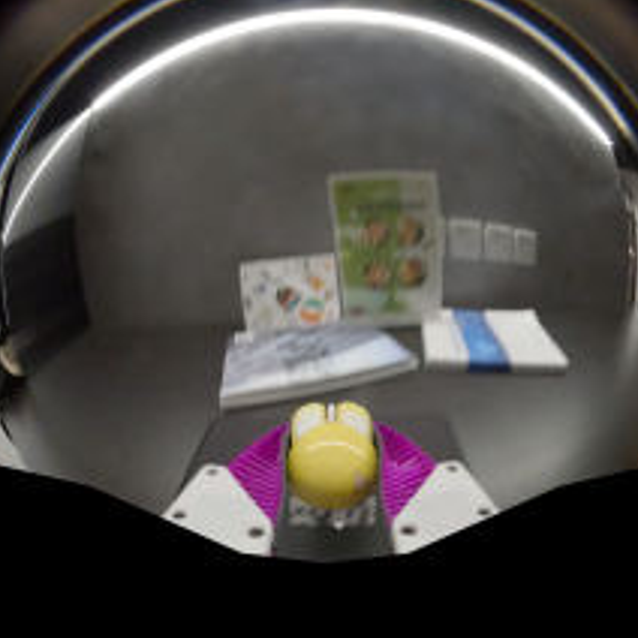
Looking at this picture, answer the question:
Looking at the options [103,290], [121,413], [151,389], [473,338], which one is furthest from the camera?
[103,290]

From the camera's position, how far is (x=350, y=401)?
344 mm

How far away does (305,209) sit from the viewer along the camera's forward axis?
54.3cm

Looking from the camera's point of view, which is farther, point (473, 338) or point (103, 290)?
point (103, 290)

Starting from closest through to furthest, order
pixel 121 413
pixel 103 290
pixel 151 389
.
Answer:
pixel 121 413 → pixel 151 389 → pixel 103 290

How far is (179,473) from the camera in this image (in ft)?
0.735

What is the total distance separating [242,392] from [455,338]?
376 millimetres

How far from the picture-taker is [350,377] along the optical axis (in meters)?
0.376

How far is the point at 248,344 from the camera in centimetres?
50.0

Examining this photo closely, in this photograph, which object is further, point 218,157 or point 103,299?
point 103,299

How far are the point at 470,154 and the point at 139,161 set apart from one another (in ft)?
2.846

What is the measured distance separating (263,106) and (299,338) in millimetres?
549

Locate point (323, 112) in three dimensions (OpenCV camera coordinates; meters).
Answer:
(0.007, -0.466, 0.456)

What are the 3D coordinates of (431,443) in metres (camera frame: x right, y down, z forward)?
(0.126, 0.140, 0.252)

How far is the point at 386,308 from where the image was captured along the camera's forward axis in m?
0.535

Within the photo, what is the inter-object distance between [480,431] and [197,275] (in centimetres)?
66.0

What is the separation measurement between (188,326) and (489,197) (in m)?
0.838

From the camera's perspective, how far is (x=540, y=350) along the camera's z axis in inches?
14.17

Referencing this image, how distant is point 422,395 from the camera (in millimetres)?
339

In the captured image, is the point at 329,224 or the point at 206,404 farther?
the point at 329,224

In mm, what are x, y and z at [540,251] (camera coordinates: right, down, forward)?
(619, -196, 518)

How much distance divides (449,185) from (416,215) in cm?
15.9

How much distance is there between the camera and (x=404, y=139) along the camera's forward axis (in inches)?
18.43
